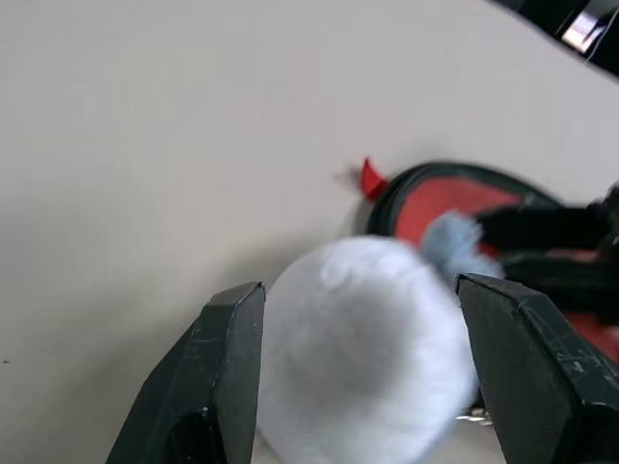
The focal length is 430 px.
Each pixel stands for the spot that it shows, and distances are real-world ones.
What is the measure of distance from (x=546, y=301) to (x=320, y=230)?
0.444ft

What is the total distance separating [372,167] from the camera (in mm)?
237

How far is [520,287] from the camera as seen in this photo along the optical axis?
8.6 cm

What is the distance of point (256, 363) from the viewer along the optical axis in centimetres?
9.0

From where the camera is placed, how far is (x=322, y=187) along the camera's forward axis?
22.3cm

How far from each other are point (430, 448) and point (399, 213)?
5.03 inches

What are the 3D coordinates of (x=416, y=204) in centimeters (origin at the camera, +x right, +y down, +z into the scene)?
(5.8, -1.5, 23.1)

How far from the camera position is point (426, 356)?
11.0 centimetres

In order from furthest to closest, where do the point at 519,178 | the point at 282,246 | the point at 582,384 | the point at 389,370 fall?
the point at 519,178 > the point at 282,246 > the point at 389,370 > the point at 582,384

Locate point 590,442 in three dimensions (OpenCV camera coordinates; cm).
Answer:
(4.1, 3.1, 6.0)

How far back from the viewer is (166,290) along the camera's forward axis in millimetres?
160

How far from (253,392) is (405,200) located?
0.530ft

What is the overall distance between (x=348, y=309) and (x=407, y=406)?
29 millimetres

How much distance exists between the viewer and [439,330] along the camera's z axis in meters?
0.112

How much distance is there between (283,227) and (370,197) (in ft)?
0.184

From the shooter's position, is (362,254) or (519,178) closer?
(362,254)

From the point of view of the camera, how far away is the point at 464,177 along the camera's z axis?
258 millimetres

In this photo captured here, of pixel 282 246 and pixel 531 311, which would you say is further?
pixel 282 246

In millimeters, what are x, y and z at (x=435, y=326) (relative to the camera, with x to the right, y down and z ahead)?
(33, 25, 112)

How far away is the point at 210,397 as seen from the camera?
0.205ft

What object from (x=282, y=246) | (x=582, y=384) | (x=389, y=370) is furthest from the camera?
(x=282, y=246)

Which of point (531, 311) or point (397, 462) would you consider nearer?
point (531, 311)

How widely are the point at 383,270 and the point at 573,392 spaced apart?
66 mm
